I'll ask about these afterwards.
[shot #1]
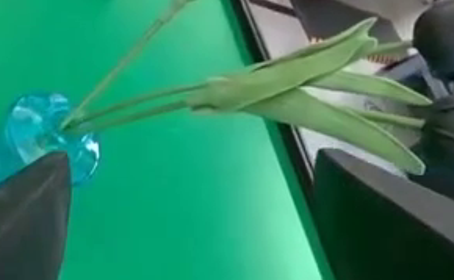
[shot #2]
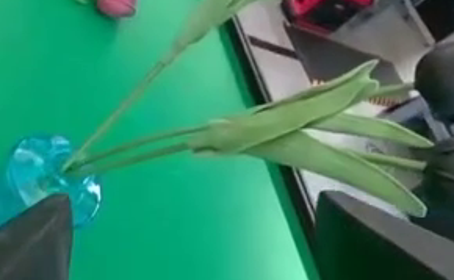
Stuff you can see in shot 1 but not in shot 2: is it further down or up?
Down.
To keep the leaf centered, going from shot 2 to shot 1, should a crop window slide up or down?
Up.
